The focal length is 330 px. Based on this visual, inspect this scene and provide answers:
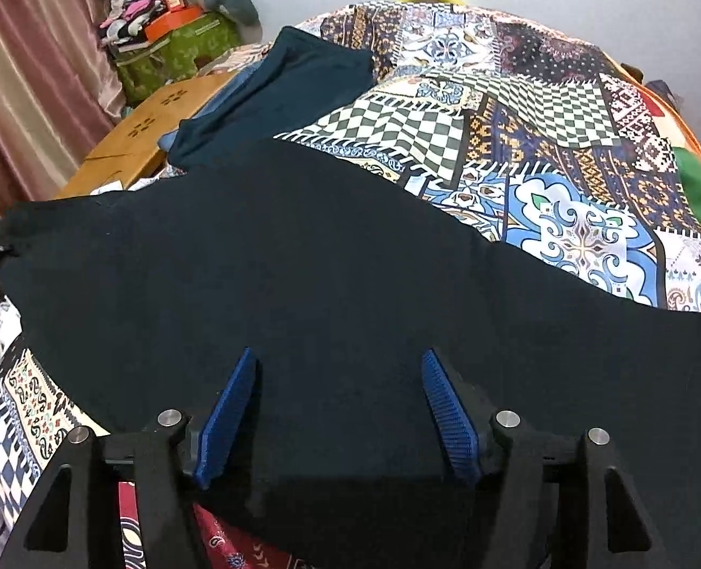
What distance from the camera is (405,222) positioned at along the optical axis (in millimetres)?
184

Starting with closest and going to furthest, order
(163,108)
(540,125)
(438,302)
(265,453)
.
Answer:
(265,453)
(438,302)
(540,125)
(163,108)

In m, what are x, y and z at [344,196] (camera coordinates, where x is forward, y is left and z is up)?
(0.198, 0.003, 0.054)

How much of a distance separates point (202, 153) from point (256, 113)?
0.323 feet

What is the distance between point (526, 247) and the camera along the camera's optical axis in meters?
0.20

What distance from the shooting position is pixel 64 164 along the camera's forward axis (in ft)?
3.45

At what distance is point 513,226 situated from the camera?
8.49 inches

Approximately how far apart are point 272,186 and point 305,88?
32.6cm

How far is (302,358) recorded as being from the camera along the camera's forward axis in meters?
0.13

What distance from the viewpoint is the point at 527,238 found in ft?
0.69

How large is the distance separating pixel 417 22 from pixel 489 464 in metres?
0.75

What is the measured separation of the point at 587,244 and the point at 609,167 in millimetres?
150

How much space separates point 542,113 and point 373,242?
36.2cm

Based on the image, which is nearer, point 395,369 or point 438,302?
point 395,369

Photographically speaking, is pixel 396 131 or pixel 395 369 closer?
pixel 395 369

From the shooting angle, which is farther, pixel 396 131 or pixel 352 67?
pixel 352 67

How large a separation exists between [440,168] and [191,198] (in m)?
0.20

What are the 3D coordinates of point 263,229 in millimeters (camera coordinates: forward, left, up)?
(183, 50, 32)

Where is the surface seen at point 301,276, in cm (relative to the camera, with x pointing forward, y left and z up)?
(16.1, 2.4, 0.4)

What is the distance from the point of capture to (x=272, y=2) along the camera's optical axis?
1146 millimetres

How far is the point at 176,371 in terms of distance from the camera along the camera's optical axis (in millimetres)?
131

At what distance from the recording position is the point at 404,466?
0.11 m

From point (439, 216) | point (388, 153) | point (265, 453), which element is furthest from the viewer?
point (388, 153)
